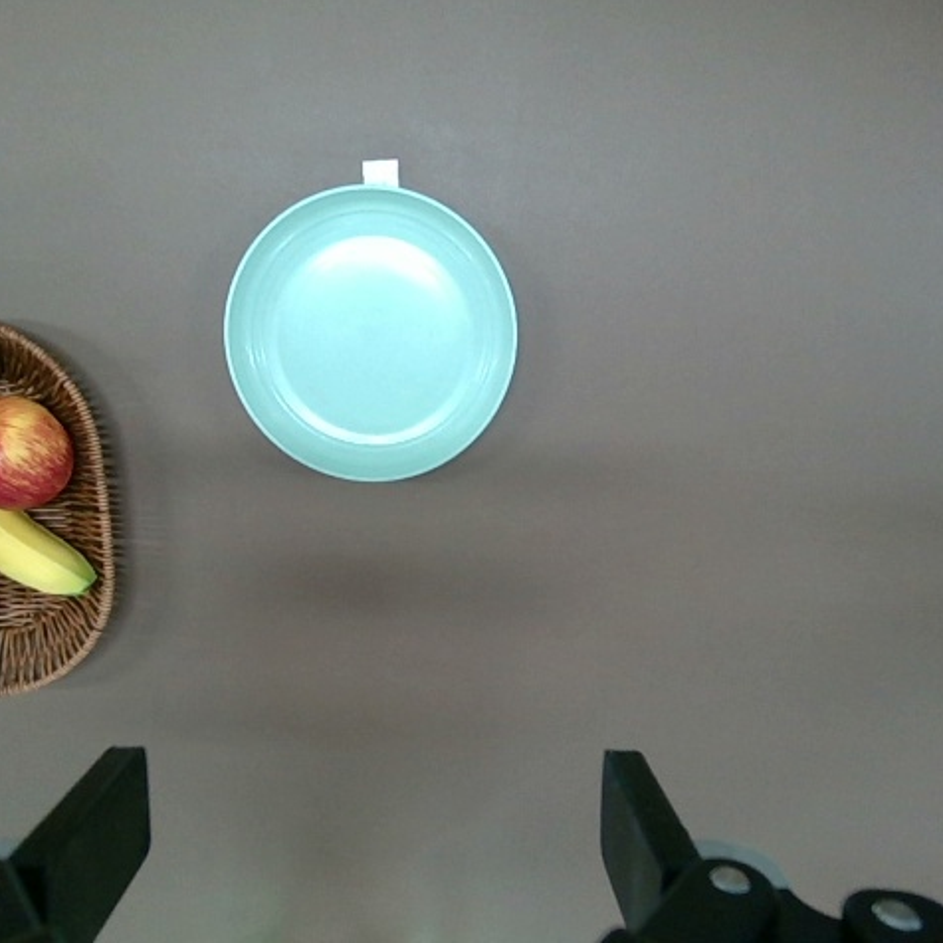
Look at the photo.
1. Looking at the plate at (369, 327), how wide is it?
7.7 inches
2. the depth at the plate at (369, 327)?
21.1 inches
